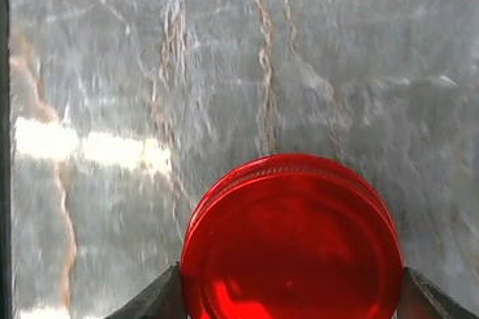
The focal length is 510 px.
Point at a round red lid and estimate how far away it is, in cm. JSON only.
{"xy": [289, 259], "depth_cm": 14.1}
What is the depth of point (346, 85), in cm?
14.5
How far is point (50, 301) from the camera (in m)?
0.164
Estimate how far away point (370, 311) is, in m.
0.146
